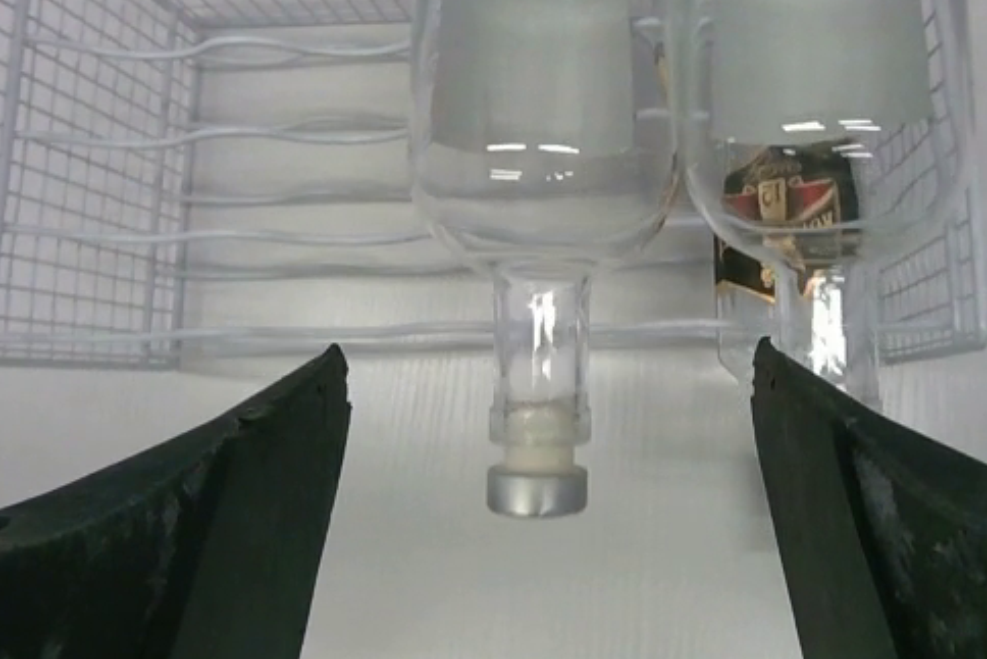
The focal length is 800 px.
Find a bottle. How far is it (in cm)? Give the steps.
Pixel: (816, 37)
Opposite edges: (680, 85), (969, 85)
Span in pixels = 969 - 680 = 289 px
True span: about 9.6 cm
Depth = focal length * true span / span in pixels = 800 * 9.6 / 289 = 26.6 cm
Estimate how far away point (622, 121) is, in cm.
28.4
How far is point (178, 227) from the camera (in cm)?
44.1
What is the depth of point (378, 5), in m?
0.450
